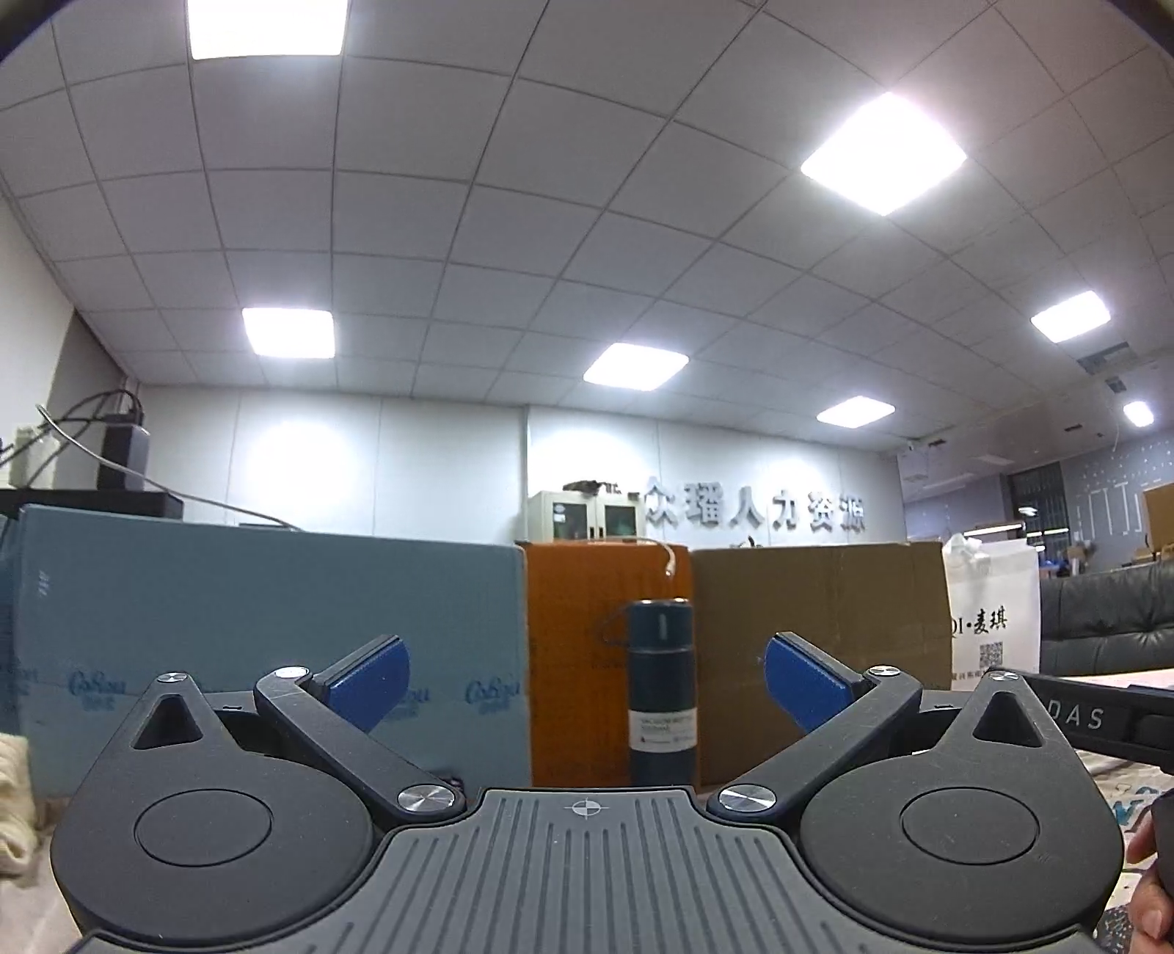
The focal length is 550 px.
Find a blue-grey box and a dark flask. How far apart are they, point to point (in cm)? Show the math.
Blue-grey box: at (277, 622), depth: about 37.3 cm
Dark flask: at (660, 690), depth: about 48.3 cm
Gap in the image plane: about 32.0 cm
Depth gap = 48.3 - 37.3 = 11.0 cm
Straight-line distance = sqrt(gap in the image plane^2 + depth gap^2) = sqrt(32.0^2 + 11.0^2) = 33.8 cm
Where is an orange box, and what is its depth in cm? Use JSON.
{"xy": [580, 660], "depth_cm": 52.9}
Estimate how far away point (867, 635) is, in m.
0.633
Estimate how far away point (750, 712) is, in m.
0.584
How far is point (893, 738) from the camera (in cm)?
7.8
